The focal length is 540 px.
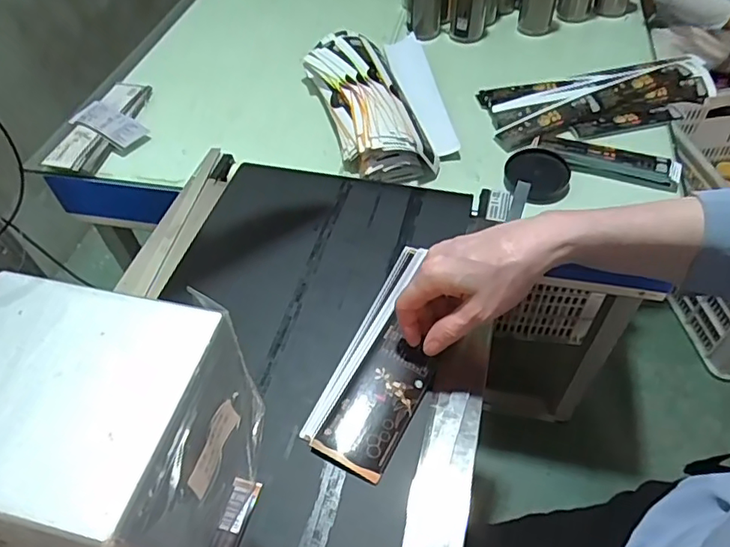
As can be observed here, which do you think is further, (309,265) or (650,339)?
(650,339)

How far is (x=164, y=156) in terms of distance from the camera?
851 millimetres

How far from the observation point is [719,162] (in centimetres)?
145.8

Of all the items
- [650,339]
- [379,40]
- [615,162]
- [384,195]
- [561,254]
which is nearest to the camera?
[561,254]

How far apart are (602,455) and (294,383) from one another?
2.847 ft

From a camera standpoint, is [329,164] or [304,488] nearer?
[304,488]

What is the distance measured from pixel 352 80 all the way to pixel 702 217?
0.573 meters

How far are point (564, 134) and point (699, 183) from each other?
0.585 metres

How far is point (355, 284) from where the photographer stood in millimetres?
571

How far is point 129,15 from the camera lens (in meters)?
1.491

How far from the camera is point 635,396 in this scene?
116.6 centimetres

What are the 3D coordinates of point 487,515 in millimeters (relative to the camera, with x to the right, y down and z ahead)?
(239, 473, 1054)

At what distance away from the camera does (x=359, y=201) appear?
2.092 ft

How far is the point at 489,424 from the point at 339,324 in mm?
710

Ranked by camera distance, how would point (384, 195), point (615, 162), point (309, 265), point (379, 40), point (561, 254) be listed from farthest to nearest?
point (379, 40) → point (615, 162) → point (384, 195) → point (309, 265) → point (561, 254)

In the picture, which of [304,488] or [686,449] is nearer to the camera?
[304,488]

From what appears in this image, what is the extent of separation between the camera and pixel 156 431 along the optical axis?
198 millimetres

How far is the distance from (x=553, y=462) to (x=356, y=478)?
31.71 inches

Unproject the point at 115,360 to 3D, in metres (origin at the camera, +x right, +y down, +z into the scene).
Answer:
(-0.101, 0.035, 0.219)

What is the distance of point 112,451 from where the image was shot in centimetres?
19.4

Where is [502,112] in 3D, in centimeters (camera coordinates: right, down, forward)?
(21.7, -25.4, 85.3)

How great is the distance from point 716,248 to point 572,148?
42.3 cm

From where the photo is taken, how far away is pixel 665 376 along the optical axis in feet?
3.924
